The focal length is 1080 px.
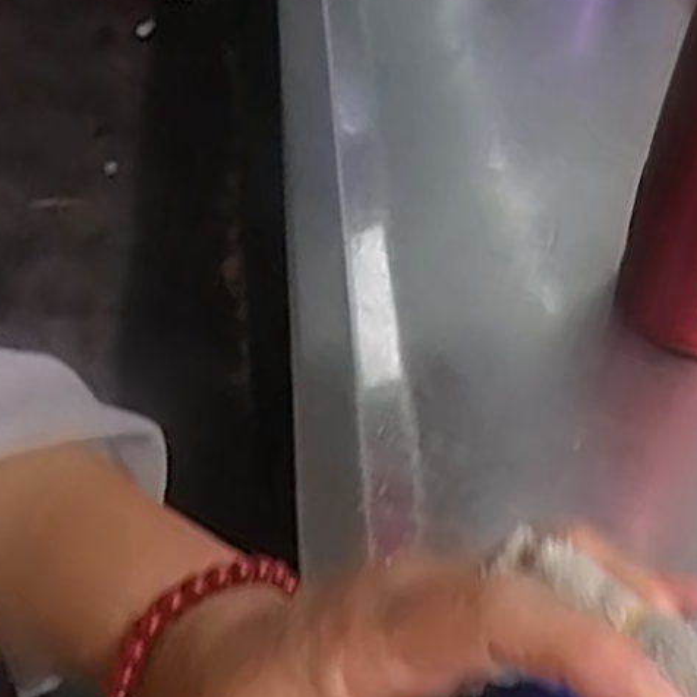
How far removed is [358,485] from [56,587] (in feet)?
0.367

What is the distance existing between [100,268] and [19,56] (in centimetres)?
25.9

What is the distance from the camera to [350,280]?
1.482 feet

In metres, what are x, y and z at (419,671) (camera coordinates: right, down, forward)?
(0.015, 0.069, 0.225)

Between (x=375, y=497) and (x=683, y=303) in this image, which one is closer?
(x=375, y=497)

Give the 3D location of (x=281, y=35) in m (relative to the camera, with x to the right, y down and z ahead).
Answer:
(-0.031, -0.153, 0.552)

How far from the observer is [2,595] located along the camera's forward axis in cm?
31.8

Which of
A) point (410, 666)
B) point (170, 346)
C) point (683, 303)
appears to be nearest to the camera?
point (410, 666)

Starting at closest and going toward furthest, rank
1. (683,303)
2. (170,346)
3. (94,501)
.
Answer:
(94,501), (683,303), (170,346)

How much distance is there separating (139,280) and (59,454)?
36.3cm

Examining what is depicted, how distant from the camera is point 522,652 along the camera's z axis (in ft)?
0.679

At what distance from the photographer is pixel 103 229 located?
734 mm

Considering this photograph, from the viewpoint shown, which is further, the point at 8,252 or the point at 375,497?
the point at 8,252

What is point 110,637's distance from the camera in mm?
301

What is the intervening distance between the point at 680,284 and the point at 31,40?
0.643m

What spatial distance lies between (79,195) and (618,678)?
63.2 cm

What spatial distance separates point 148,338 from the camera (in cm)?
69.3

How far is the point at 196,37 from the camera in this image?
900mm

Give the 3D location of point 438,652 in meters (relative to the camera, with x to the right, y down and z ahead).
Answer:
(0.019, 0.063, 0.219)

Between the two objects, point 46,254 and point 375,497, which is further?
point 46,254

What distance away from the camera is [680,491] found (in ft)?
1.443

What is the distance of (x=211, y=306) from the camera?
0.695m

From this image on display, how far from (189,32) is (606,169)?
0.473m
